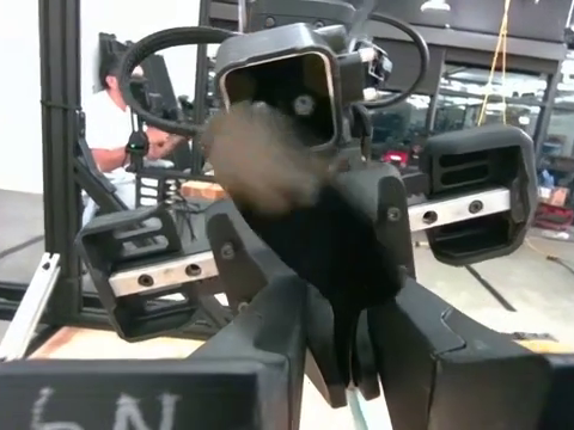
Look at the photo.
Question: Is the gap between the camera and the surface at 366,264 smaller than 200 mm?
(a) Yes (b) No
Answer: (a)

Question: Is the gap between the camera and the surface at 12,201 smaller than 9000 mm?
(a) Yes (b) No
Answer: (a)

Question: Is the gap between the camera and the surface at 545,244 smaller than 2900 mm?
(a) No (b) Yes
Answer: (a)

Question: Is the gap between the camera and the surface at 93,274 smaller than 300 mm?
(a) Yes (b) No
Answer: (a)

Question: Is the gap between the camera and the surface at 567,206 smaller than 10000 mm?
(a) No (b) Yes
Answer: (b)

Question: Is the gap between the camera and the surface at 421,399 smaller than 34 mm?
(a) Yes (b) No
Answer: (b)

